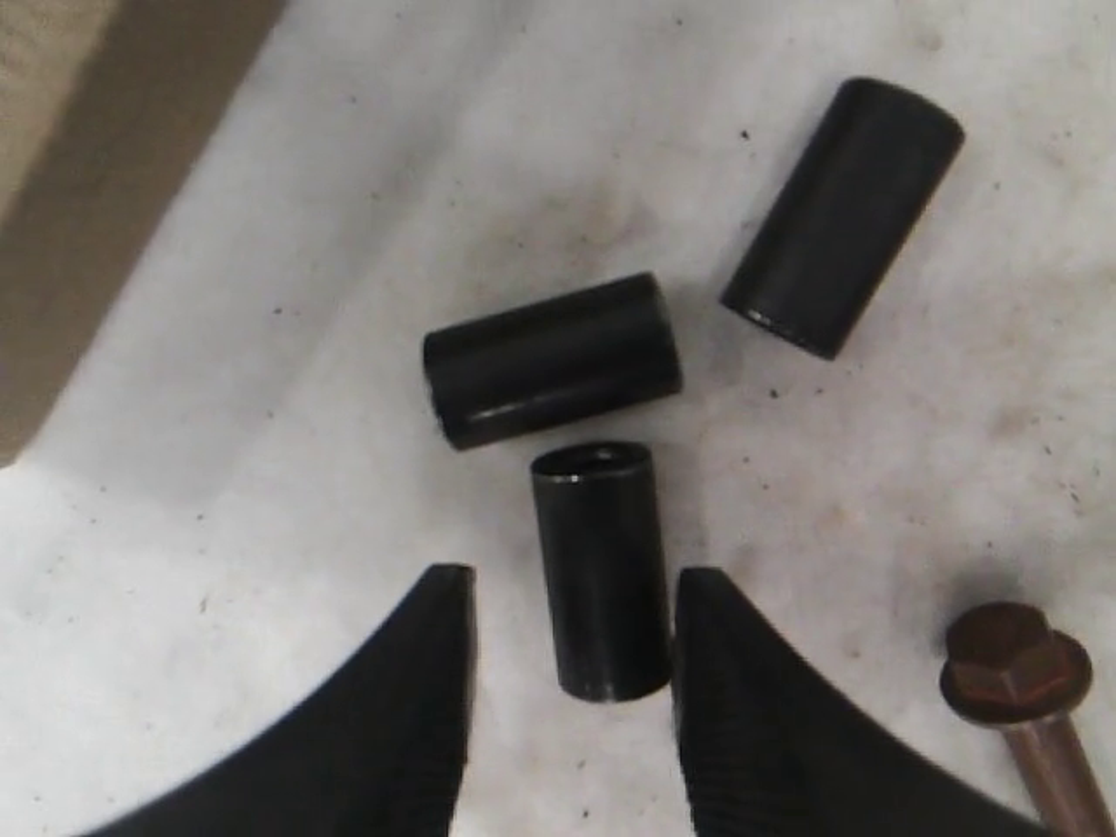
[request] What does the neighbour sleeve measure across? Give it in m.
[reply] Approximately 0.018 m.
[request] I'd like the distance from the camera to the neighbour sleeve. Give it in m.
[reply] About 0.121 m from the camera.
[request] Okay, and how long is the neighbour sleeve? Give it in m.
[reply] Approximately 0.035 m.
